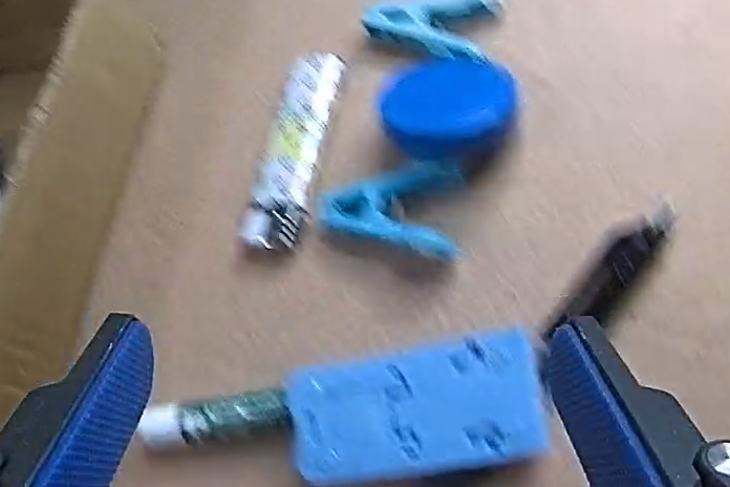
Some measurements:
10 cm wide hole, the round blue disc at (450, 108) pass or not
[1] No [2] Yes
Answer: 2
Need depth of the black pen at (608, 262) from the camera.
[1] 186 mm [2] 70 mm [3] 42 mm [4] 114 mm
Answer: 1
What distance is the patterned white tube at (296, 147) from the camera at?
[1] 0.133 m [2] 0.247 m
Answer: 2
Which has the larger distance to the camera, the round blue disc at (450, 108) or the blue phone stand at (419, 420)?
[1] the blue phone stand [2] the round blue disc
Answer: 2
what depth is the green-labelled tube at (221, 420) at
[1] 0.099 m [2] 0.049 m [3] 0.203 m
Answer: 3
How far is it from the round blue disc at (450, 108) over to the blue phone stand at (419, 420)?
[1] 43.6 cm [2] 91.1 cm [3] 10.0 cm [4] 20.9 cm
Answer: 3
